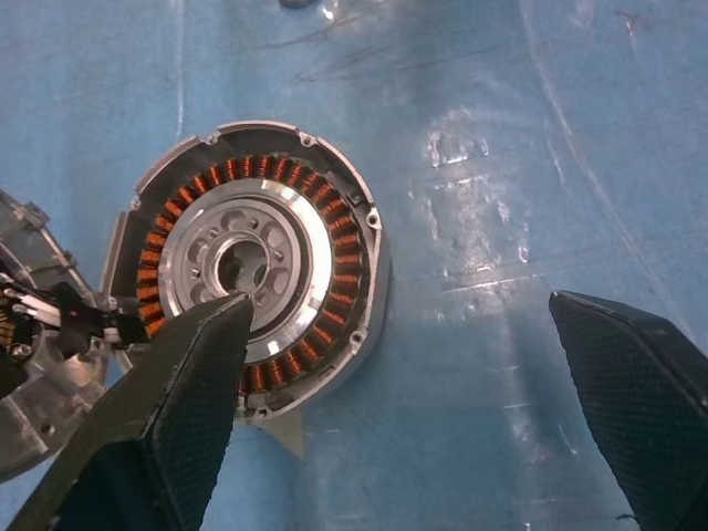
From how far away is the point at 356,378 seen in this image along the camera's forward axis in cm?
15.3

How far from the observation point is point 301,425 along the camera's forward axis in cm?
15.4

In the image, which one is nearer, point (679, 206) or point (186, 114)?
point (679, 206)

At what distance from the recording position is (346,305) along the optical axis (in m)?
0.133

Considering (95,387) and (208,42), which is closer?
(95,387)

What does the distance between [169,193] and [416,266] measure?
3.58 inches

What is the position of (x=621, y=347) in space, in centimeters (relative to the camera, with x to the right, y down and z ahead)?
(4.6, 1.4, 7.6)

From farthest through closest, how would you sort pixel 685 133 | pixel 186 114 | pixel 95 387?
pixel 186 114 → pixel 685 133 → pixel 95 387

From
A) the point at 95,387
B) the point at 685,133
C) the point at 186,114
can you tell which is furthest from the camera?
the point at 186,114

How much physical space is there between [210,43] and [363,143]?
9.0 cm

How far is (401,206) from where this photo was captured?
16.1 centimetres

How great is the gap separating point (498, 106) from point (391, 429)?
4.82 inches

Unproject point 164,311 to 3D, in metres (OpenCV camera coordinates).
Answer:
(-0.064, 0.014, 0.142)

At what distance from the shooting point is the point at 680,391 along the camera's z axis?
0.204ft

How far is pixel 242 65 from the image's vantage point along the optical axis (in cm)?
18.7

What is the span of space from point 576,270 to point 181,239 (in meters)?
0.132

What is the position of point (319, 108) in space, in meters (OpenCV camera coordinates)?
(-0.016, -0.065, 0.175)

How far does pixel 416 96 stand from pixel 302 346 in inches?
4.11

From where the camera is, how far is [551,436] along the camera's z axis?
0.139m

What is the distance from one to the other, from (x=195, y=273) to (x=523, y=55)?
5.60 inches

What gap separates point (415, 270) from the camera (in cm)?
15.6

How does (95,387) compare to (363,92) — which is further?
(363,92)

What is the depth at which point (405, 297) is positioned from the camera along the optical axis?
15.5 centimetres
